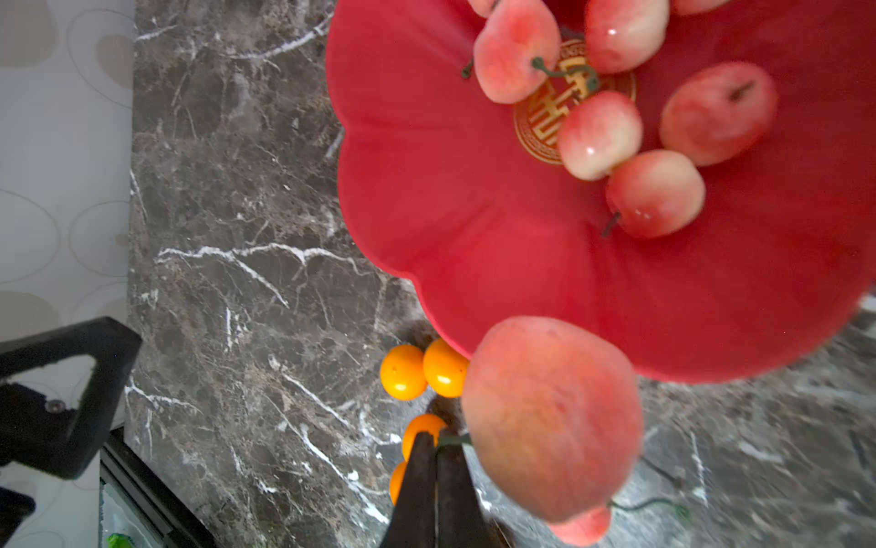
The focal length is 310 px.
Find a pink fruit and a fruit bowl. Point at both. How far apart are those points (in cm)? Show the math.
Pink fruit: at (719, 113), depth ≈ 11.5 cm
Fruit bowl: at (466, 213), depth ≈ 18.7 cm
Gap in the image plane ≈ 9.1 cm
Depth gap = 18.7 − 11.5 = 7.2 cm
Distance = √(gap in the image plane² + depth gap²) = √(9.1² + 7.2²) = 11.6 cm
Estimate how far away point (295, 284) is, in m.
0.270
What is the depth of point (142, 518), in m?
0.423
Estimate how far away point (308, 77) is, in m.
0.249
